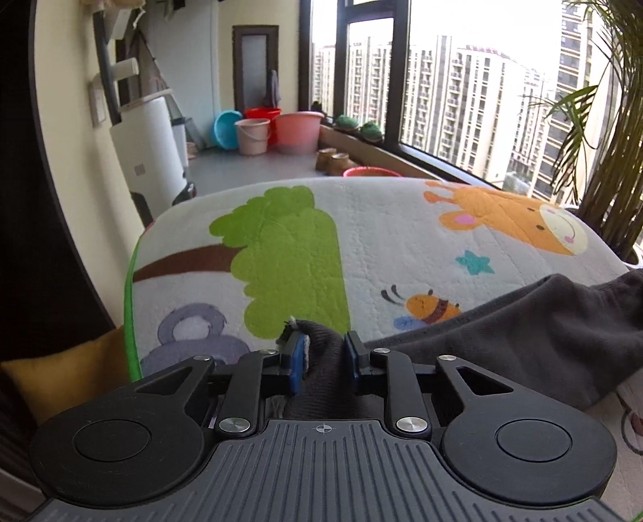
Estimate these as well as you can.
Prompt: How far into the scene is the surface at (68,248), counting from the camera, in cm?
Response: 28.9 centimetres.

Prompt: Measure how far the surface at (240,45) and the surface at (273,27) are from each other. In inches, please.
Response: 14.2 inches.

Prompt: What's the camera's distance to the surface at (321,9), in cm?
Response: 195.9 centimetres.

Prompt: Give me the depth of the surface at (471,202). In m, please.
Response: 0.408 metres.

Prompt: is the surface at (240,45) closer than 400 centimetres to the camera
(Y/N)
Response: Y.

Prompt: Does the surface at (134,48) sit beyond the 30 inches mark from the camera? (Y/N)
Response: Y.

